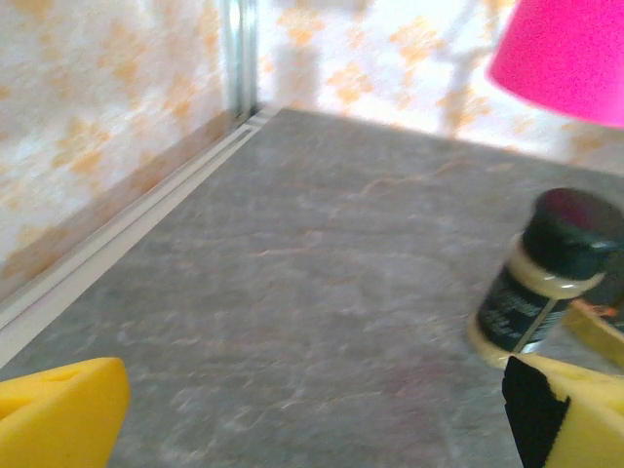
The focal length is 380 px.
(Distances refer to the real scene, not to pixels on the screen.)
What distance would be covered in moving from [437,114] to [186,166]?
1.011ft

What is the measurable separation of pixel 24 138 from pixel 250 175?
0.593ft

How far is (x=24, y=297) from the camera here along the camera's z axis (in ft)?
0.812

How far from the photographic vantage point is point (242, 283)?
0.267m

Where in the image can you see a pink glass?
(565,49)

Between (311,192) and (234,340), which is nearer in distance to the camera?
(234,340)

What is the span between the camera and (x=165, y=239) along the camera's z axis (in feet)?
0.980

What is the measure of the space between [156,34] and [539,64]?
0.349m

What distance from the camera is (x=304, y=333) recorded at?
0.238 m

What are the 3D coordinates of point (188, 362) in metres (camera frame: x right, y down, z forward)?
(-0.067, 0.072, 0.217)

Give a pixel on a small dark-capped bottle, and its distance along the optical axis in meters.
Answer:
(547, 272), 0.178 meters

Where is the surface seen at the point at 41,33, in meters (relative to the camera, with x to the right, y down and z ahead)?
(-0.189, -0.143, 0.270)

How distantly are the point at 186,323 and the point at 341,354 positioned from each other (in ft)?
0.320

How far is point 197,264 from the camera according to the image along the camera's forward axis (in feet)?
0.913

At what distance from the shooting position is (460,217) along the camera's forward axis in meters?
0.345

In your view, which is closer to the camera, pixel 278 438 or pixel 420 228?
pixel 278 438

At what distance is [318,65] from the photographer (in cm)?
49.3

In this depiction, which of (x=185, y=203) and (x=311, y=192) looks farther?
(x=311, y=192)

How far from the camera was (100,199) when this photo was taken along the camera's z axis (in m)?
0.365
